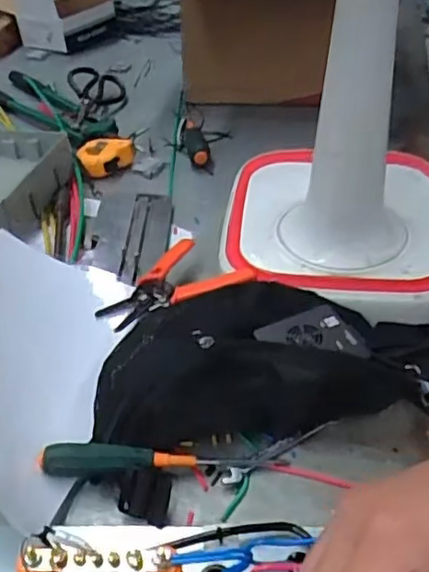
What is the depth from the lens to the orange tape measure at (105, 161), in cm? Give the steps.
Edges: (76, 154), (135, 154)
Real size across the line of sight ≈ 8.5 cm
Size in pixels = 135 - 76 = 59 px
Focal length ≈ 610 px
Distance = focal length × real size / size in pixels = 610 × 8.5 / 59 = 87.9 cm
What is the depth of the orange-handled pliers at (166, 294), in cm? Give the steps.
Edges: (114, 330), (256, 273)
Real size across the line of sight ≈ 15.4 cm
Size in pixels = √((256 - 114)² + (330 - 273)²) = 153 px
Distance = focal length × real size / size in pixels = 610 × 15.4 / 153 = 61.4 cm
